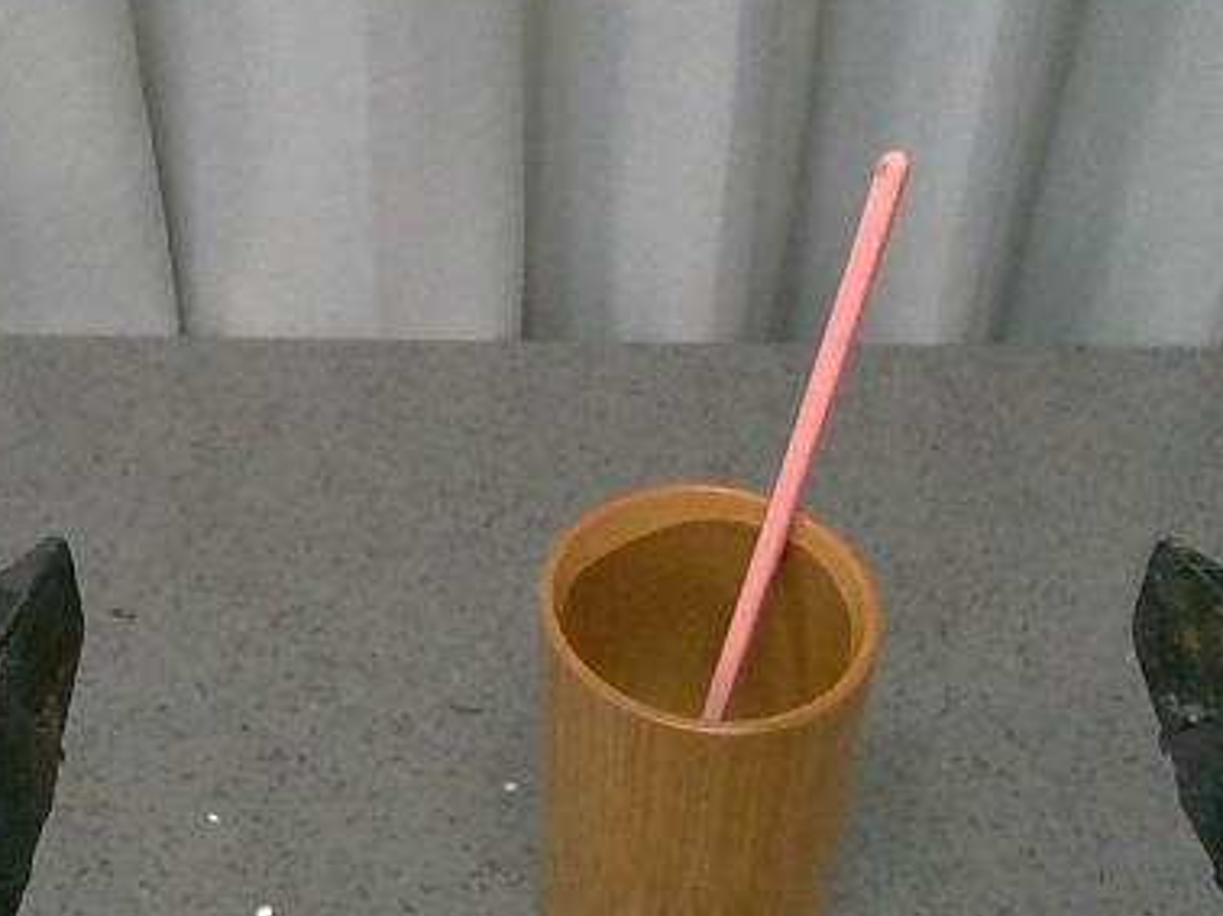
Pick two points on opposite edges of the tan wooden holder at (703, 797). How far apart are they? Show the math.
Real size ≈ 7.2 cm
Opposite edges: (545, 763), (852, 763)
Apparent size = 852 - 545 = 307 px
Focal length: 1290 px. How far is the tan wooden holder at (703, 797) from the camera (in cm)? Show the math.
Distance = focal length * real size / apparent size = 1290 * 7.2 / 307 = 30.3 cm
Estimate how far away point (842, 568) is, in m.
0.312
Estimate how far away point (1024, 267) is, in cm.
66.7
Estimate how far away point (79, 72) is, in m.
0.565
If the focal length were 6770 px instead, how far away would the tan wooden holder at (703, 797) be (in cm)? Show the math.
Distance = focal length * real size / apparent size = 6770 * 7.2 / 307 = 158.8 cm
